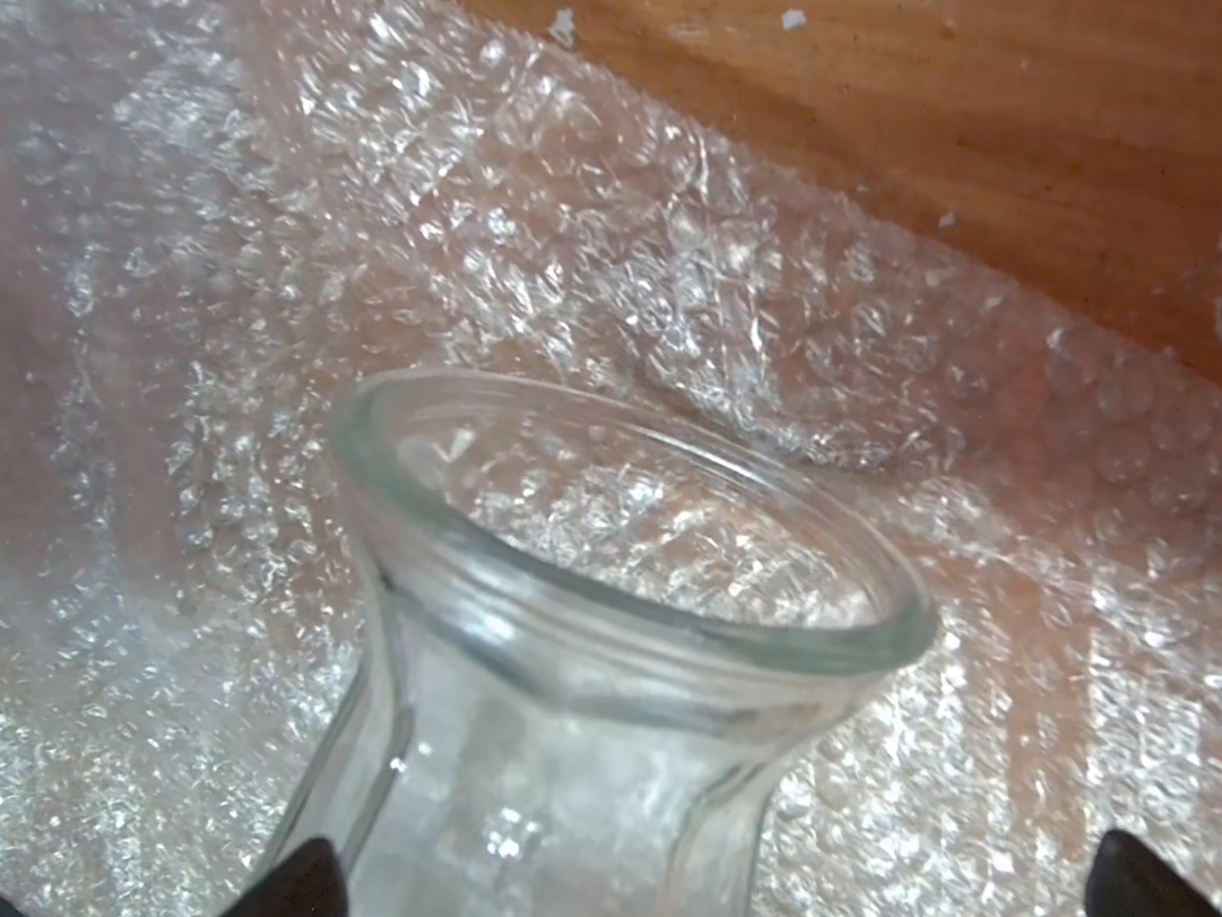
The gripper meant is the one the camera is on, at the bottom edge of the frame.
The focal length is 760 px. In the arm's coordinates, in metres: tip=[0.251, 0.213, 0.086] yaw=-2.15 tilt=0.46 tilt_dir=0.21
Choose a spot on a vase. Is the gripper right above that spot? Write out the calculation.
Vase: at (635, 565)
Spot straight below the gripper: (839, 648)
Gap right in the picture ≈ -0.047 m
Gap up in the picture ≈ 0.012 m
Picture right, in the arm's axes = (cos(yaw), sin(yaw)) = (cos(-2.15), sin(-2.15)) = (-0.547, -0.837)
Picture up, in the arm's axes = (-sin(yaw), cos(yaw)) = (0.837, -0.547)
Move = gap right * picture right + gap up * picture up = -0.047 * (-0.547, -0.837) + 0.012 * (0.837, -0.547) = (0.036, 0.033) m
New position = tip + move = (0.251, 0.213) + (0.036, 0.033) = (0.287, 0.246) m
Distance to move = sqrt(0.036^2 + 0.033^2) = 0.049 m
Lined up (within 0.02 m)? 0.049 >= 0.02, so no
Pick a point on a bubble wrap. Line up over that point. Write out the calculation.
Bubble wrap: at (101, 170)
Spot straight below the gripper: (839, 648)
Gap right in the picture ≈ -0.207 m
Gap up in the picture ≈ 0.101 m
Picture right, in the arm's axes = (cos(yaw), sin(yaw)) = (cos(-2.15), sin(-2.15)) = (-0.547, -0.837)
Picture up, in the arm's axes = (-sin(yaw), cos(yaw)) = (0.837, -0.547)
Move = gap right * picture right + gap up * picture up = -0.207 * (-0.547, -0.837) + 0.101 * (0.837, -0.547) = (0.198, 0.118) m
New position = tip + move = (0.251, 0.213) + (0.198, 0.118) = (0.449, 0.331) m
Distance to move = sqrt(0.198^2 + 0.118^2) = 0.230 m
Already lined up (within 0.02 m)? 0.230 >= 0.02, so no
